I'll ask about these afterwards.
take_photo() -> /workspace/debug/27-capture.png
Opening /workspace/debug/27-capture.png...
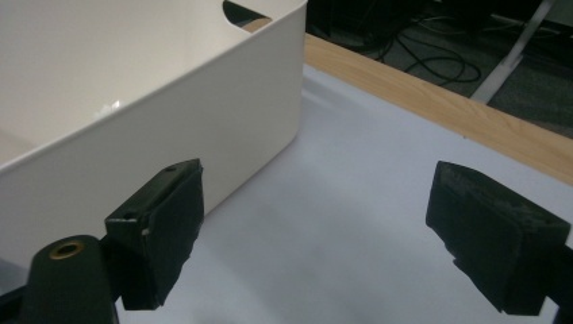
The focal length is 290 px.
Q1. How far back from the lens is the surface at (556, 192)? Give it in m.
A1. It's roughly 0.272 meters from the lens.

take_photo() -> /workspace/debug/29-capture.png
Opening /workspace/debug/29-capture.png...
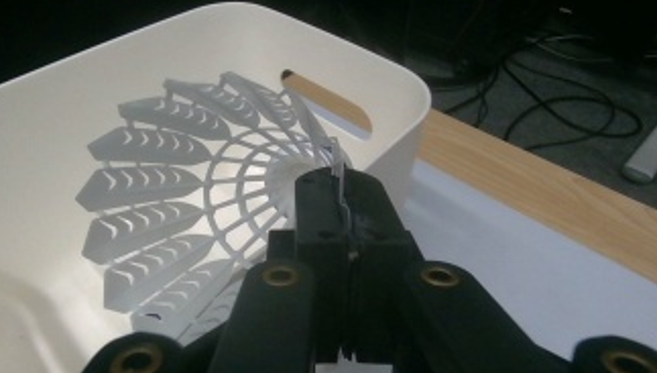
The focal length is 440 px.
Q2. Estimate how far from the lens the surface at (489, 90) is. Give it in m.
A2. I'd say 1.568 meters.

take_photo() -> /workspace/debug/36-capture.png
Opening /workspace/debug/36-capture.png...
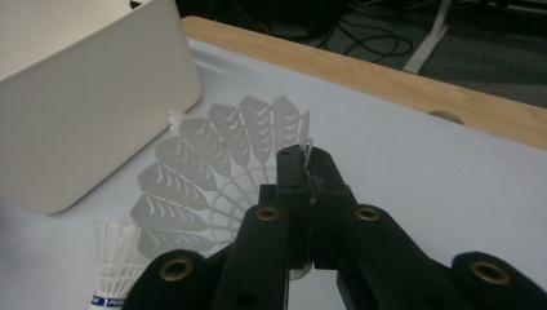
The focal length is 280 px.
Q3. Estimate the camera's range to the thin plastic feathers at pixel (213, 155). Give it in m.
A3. Maybe 0.168 meters.

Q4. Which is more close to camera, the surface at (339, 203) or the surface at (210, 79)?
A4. The surface at (339, 203).

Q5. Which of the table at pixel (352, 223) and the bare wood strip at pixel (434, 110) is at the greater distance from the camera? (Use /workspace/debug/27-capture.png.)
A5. The bare wood strip is further away.

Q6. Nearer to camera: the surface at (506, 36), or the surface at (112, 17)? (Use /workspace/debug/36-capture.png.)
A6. Looks like the surface at (112, 17).

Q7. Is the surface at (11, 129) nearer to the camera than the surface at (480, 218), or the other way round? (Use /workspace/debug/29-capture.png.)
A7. the surface at (11, 129)

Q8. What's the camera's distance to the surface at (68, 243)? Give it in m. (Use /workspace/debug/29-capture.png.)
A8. 0.297 meters or so.

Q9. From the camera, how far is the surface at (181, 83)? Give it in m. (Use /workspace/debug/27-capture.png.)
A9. 0.155 meters, roughly.

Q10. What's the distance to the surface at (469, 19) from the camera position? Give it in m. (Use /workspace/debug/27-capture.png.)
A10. Roughly 1.484 meters from the viewpoint.

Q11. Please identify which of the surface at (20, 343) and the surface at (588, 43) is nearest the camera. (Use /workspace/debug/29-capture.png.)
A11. the surface at (20, 343)

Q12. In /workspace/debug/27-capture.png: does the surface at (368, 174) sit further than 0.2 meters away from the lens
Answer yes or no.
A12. Yes.

